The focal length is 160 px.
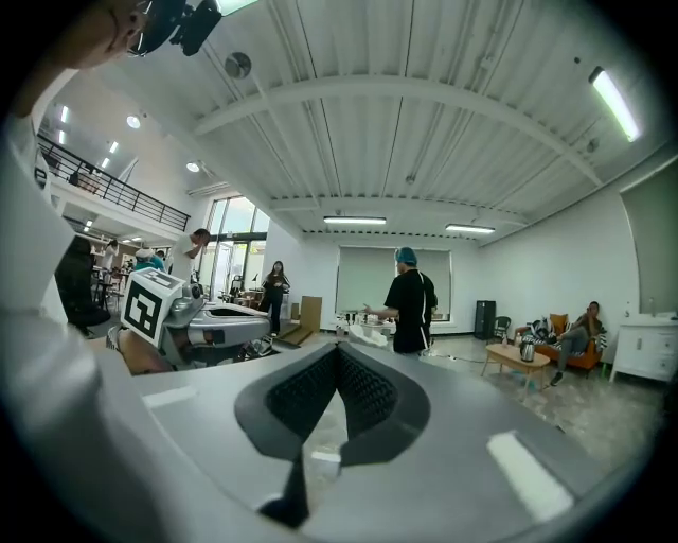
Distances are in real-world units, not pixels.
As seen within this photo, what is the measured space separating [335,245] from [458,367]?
4.274 m

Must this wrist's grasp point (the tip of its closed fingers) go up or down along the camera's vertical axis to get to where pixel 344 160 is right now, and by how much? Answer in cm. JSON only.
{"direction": "up", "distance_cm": 150.2}

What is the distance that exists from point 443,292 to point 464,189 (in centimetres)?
330.3

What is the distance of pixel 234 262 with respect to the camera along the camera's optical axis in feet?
18.637

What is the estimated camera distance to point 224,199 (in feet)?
20.566

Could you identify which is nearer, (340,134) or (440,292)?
(340,134)

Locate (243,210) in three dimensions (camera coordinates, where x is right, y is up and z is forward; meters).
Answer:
(-4.023, 2.379, 5.982)

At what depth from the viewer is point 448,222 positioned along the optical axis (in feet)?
11.269

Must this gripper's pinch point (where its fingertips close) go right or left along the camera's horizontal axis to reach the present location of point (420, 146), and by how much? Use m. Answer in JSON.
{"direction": "right", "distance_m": 0.994}

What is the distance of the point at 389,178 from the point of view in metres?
2.231

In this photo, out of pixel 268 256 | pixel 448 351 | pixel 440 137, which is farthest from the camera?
pixel 268 256

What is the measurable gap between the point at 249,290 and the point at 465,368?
19.063ft

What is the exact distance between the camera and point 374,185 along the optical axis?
7.989 ft

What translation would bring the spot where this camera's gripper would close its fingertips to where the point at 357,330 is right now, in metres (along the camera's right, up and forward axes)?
(0.412, -1.311, 3.202)

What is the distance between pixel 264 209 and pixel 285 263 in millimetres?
2345

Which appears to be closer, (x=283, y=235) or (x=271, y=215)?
(x=271, y=215)

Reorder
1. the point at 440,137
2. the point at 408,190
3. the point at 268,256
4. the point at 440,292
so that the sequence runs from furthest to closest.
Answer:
the point at 268,256
the point at 440,292
the point at 408,190
the point at 440,137

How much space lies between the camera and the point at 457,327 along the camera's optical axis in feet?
13.046

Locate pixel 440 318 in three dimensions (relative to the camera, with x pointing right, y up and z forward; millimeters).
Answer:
(3122, -1591, 4342)

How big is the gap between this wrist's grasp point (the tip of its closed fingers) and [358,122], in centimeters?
203.7

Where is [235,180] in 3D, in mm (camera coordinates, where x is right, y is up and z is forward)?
(-1555, 1302, 2011)

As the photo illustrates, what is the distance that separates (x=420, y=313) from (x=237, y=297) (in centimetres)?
509.0

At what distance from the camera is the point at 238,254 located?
18.741ft

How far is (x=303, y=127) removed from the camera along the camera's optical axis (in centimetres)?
144.9

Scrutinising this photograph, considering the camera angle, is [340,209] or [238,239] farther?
[238,239]

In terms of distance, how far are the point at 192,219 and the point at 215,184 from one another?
2.261 meters

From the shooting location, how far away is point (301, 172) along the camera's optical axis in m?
2.110
